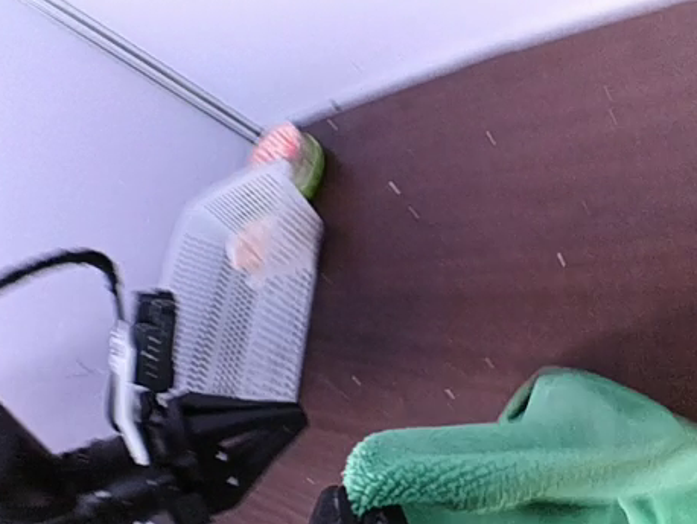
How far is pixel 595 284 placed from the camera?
404mm

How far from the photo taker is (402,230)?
0.591 meters

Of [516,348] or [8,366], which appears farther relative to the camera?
[8,366]

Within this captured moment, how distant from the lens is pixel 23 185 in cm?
67.6

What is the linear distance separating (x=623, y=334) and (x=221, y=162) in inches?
30.70

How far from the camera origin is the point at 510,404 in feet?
1.335

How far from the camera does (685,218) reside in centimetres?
36.2

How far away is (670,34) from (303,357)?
1.824 feet

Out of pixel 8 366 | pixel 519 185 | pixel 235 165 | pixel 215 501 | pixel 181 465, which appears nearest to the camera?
pixel 181 465

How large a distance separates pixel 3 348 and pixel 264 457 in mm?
556

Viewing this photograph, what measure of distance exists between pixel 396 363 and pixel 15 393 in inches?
22.06

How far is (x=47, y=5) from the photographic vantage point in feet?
2.249

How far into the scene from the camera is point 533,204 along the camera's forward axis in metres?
0.478

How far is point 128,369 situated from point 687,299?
38.9cm

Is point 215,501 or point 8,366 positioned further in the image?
point 8,366

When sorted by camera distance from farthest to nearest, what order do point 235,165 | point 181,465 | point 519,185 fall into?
point 235,165
point 519,185
point 181,465

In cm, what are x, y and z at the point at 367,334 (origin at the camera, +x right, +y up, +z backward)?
(2.1, -8.0, -56.7)

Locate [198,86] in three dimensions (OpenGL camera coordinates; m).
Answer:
(-0.275, 0.318, -0.877)

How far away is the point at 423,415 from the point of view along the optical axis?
476mm

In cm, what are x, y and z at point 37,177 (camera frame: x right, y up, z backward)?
(-48.3, 12.5, -69.2)

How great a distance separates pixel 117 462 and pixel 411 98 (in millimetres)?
575

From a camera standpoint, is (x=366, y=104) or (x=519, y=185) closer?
(x=519, y=185)

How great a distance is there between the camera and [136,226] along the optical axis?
2.666 ft
